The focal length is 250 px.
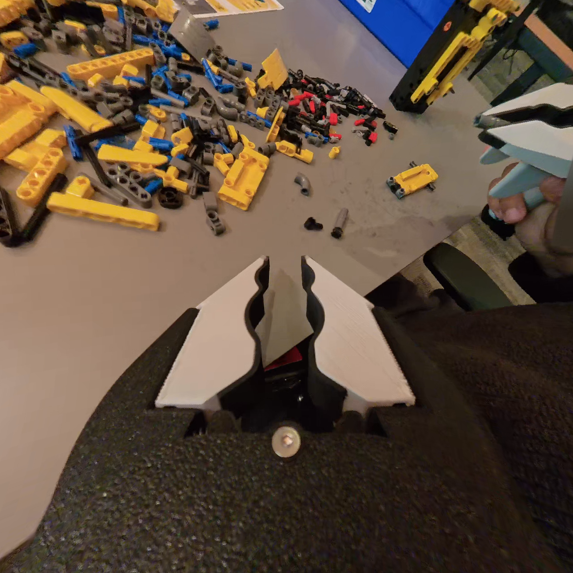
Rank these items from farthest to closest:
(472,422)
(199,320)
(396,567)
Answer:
1. (199,320)
2. (472,422)
3. (396,567)

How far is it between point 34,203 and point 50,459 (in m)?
0.129

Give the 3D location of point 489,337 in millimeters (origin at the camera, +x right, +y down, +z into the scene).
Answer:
(155, 39, 189)

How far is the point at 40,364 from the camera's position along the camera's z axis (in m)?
0.116

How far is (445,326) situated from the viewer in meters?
0.226

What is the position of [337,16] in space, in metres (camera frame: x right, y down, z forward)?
(0.081, -0.429, 0.388)

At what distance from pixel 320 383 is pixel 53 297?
142mm

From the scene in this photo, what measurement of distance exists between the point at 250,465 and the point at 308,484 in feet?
0.037

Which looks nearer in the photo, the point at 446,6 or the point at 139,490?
the point at 139,490

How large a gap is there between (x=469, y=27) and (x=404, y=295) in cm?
30.3

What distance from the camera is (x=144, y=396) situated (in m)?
0.065

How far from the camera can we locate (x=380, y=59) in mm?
385

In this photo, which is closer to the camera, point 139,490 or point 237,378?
point 139,490

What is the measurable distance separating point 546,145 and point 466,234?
5.977 ft

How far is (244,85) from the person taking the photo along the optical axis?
23.1 cm

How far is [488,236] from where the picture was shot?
5.613 feet

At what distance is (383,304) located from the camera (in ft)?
1.021

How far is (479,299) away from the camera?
1.245 ft

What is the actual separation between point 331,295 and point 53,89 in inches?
8.82

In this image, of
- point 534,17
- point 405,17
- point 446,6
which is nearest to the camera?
point 446,6

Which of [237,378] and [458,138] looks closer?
[237,378]

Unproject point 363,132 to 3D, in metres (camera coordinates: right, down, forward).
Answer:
(0.089, -0.179, 0.284)

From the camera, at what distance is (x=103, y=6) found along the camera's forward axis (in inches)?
8.16
